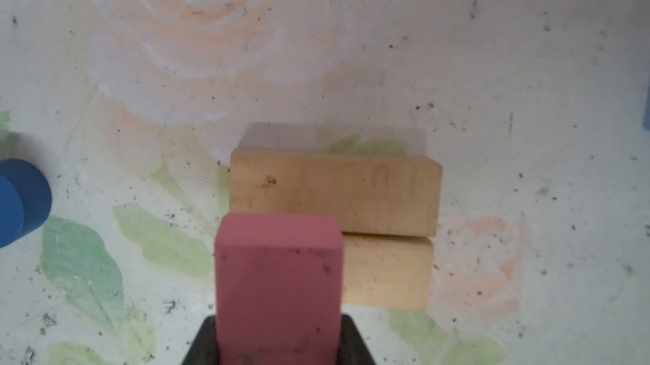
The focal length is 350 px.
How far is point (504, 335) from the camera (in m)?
0.144
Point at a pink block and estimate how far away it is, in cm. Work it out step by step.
Position in the image: (279, 255)
Edge pixels: (216, 321), (340, 321)
Apparent size = 340 - 216 = 124 px
True size ≈ 2.7 cm
Distance = focal length * true size / apparent size = 350 * 2.7 / 124 = 7.6 cm
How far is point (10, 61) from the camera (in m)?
0.139
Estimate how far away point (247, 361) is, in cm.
7.8
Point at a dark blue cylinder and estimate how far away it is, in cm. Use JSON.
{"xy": [1, 194], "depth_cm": 13.0}
